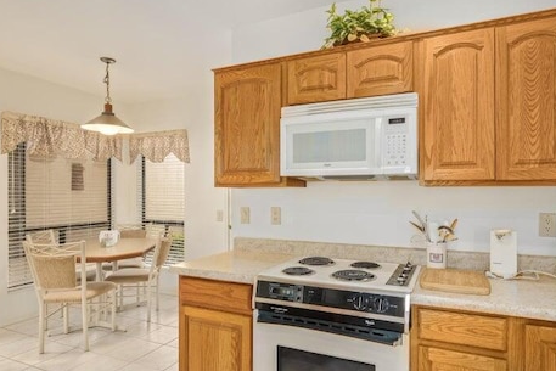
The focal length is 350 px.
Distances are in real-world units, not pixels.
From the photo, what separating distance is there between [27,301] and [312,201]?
11.2ft

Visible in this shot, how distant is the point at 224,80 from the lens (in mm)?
2396

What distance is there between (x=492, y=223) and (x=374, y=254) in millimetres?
704

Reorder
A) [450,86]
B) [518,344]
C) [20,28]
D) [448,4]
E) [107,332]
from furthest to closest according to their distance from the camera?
1. [107,332]
2. [20,28]
3. [448,4]
4. [450,86]
5. [518,344]

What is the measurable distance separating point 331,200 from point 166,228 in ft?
9.99

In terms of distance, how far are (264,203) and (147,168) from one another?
287 cm

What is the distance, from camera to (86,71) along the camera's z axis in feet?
12.5

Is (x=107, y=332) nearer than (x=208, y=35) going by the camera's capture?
No

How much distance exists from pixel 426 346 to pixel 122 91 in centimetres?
436

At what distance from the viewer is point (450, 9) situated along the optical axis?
2.00 meters

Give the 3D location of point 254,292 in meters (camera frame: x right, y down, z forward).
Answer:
(-0.11, 0.56, 1.80)

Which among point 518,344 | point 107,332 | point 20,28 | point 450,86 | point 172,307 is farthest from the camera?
point 172,307

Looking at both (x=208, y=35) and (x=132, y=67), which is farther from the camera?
(x=132, y=67)

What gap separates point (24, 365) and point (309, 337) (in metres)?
2.54

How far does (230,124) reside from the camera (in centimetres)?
235

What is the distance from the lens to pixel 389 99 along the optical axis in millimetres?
1789

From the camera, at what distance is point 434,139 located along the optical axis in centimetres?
172

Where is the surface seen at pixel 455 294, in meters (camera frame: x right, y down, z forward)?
(0.77, 0.48, 1.41)

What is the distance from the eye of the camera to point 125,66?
3.66 meters

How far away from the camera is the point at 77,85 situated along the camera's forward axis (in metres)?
4.30

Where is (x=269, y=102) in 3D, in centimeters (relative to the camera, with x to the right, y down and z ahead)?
(-4, -51, 221)

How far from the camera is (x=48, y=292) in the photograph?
3242mm

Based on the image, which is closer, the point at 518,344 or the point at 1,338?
the point at 518,344
